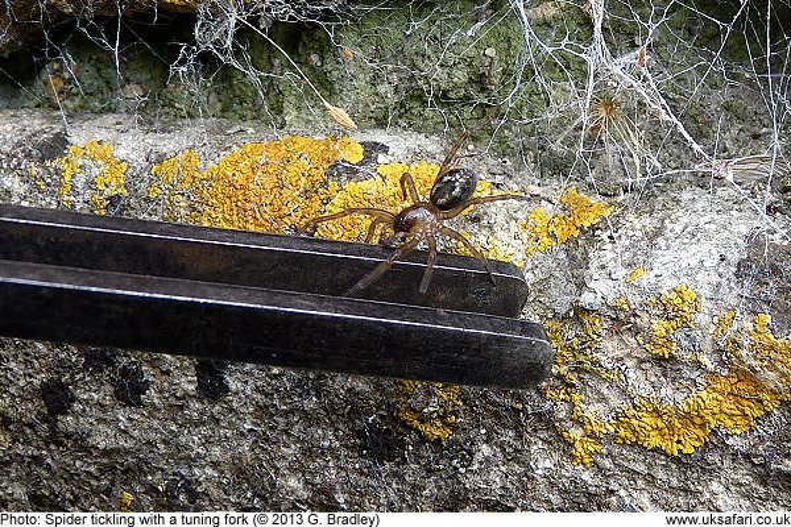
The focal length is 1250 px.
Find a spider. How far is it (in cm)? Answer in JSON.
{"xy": [422, 219], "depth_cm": 12.3}
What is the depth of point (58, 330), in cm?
10.3
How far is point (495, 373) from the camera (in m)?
0.11
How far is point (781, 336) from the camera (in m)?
0.12
